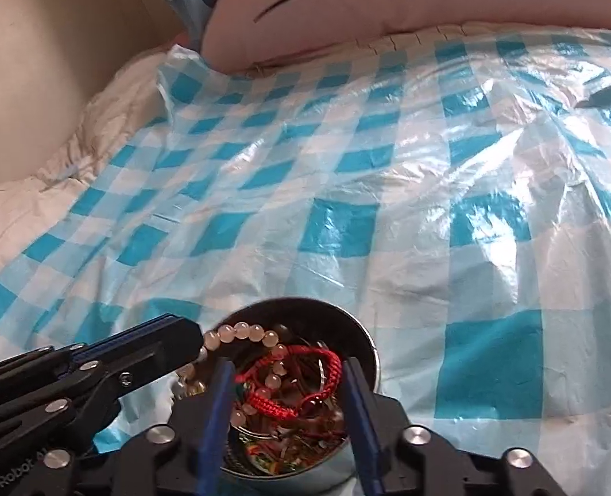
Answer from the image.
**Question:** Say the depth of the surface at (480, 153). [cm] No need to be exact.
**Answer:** Maybe 28 centimeters.

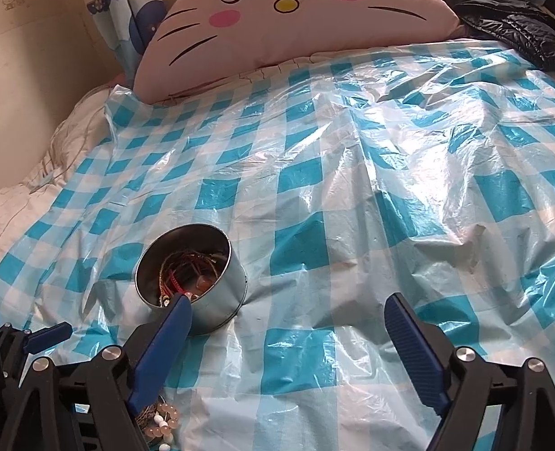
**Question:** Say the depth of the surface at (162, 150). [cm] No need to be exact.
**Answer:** Maybe 59 centimeters.

